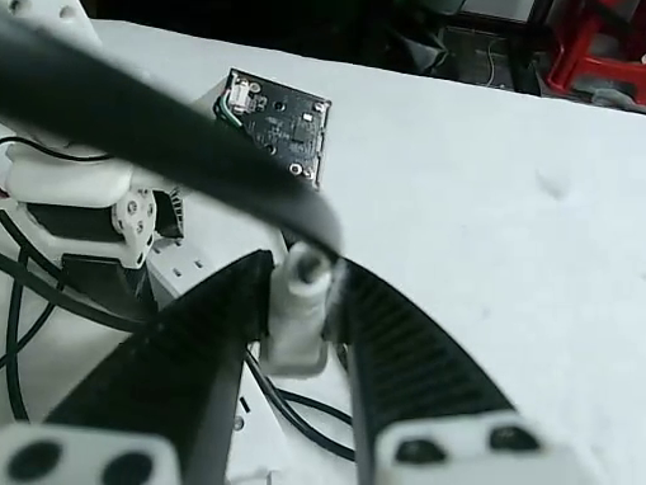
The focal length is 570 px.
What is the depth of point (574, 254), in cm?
35.4
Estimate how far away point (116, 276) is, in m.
0.25
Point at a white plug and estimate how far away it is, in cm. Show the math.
Pixel: (293, 314)
Edges: (269, 306), (325, 314)
Size in the image = √((325 - 269)² + (314 - 306)²) = 57 px
True size ≈ 1.3 cm
Distance from the camera = focal length · true size / size in the image = 570 · 1.3 / 57 = 13.0 cm
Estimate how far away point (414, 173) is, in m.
0.40
